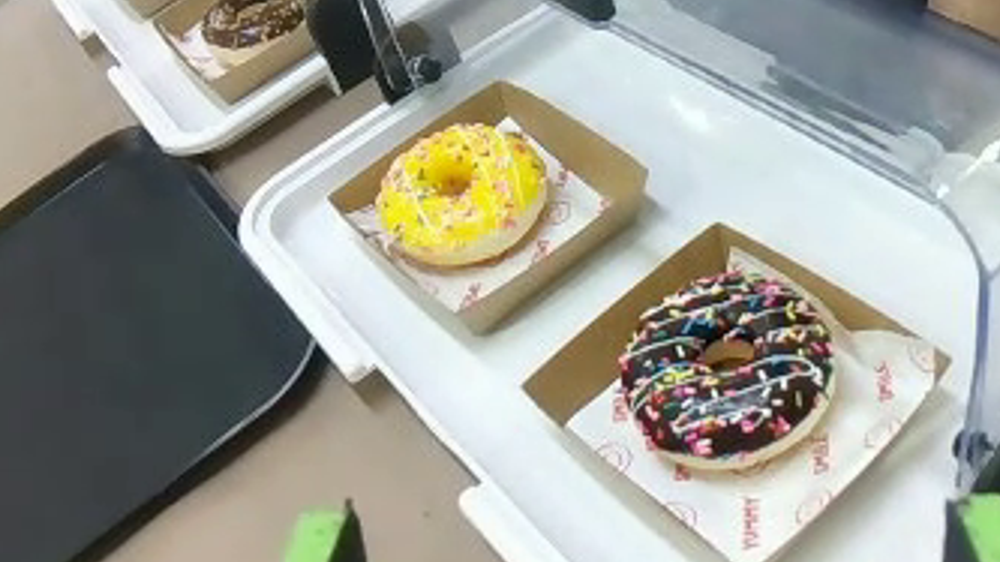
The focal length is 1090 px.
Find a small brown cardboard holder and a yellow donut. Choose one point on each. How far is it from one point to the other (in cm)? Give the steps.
Small brown cardboard holder: at (493, 290), depth ≈ 54.2 cm
Yellow donut: at (460, 199), depth ≈ 56.5 cm
Difference in the image plane ≈ 4.9 cm
Depth difference = 56.5 − 54.2 = 2.3 cm
Distance = √(difference in the image plane² + depth difference²) = √(4.9² + 2.3²) = 5.4 cm
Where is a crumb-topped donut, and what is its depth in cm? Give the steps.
Pixel: (734, 362)
Opposite edges: (637, 417), (825, 323)
Size in pixels = √((825 − 637)² + (417 − 323)²) = 210 px
Physical size ≈ 9.0 cm
Depth = focal length × physical size ÷ size in pixels = 1090 × 9.0 ÷ 210 = 46.7 cm
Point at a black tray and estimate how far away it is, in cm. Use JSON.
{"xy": [91, 347], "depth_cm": 62.3}
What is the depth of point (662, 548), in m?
0.440
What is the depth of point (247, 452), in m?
0.540
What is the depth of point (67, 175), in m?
0.748
